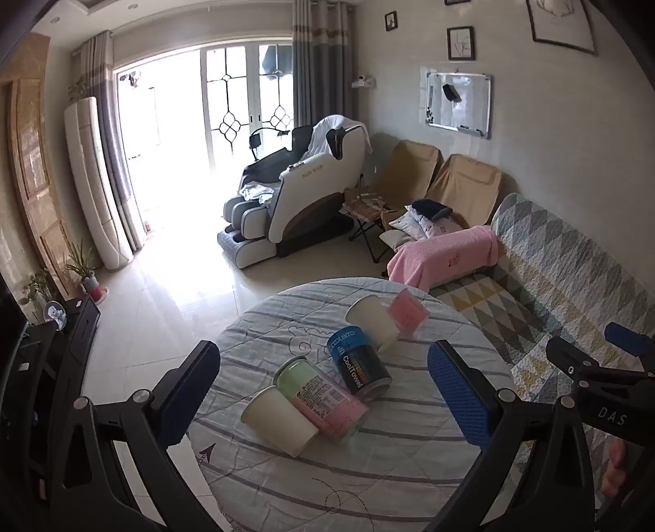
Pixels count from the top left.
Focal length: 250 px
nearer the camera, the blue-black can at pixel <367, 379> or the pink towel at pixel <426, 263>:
blue-black can
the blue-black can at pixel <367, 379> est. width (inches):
2.5
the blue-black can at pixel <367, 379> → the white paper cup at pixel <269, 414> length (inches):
5.6
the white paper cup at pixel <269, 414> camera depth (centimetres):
27.8
